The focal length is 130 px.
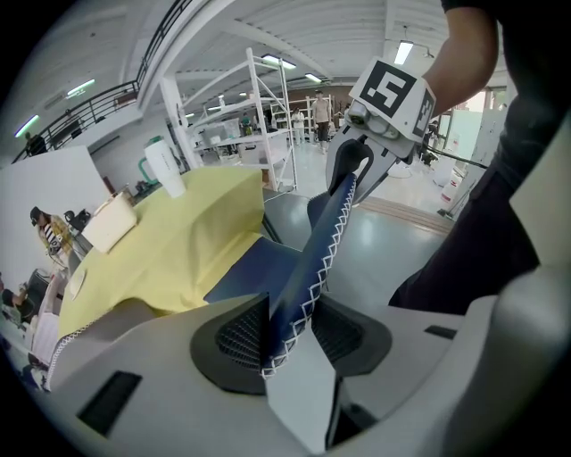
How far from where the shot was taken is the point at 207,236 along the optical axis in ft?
1.206

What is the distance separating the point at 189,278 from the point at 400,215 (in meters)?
2.095

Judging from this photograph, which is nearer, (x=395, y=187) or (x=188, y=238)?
(x=188, y=238)

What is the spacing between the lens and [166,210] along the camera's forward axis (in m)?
0.378

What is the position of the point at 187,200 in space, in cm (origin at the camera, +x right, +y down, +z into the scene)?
(-34.6, -8.7, 40.3)

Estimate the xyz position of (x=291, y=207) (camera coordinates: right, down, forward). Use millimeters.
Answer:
(47, -207, 1552)

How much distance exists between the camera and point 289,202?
5.351ft

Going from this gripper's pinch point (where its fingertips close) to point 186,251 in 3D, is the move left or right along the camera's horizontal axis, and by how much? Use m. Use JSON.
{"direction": "left", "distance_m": 0.283}

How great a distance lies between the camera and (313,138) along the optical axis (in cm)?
519.0

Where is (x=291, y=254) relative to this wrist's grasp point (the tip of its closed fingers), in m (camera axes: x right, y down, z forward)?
(0.009, 0.073, 0.454)

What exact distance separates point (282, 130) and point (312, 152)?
291.1cm

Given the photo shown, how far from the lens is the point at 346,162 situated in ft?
0.671

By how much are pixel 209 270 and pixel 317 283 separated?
43.1 centimetres

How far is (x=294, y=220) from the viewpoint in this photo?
138.8cm

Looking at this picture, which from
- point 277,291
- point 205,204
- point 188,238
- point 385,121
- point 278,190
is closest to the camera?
point 385,121

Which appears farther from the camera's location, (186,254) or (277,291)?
(277,291)

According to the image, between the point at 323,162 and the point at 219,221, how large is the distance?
3.490 metres

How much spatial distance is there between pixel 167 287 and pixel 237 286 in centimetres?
24.1

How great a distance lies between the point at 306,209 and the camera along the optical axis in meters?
1.493

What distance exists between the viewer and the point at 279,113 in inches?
210.06

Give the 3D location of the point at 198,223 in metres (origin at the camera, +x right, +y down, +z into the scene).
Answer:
(-0.248, -0.005, 0.337)

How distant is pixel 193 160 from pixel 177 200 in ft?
9.193

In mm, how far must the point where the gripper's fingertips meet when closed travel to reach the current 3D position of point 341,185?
156

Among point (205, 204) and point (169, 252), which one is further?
point (205, 204)

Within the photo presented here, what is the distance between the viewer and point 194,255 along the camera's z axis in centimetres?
33.9

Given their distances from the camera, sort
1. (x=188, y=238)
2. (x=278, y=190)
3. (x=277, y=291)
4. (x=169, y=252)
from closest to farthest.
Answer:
(x=169, y=252)
(x=188, y=238)
(x=277, y=291)
(x=278, y=190)

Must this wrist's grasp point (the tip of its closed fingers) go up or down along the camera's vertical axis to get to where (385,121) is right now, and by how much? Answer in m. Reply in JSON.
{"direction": "up", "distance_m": 0.177}
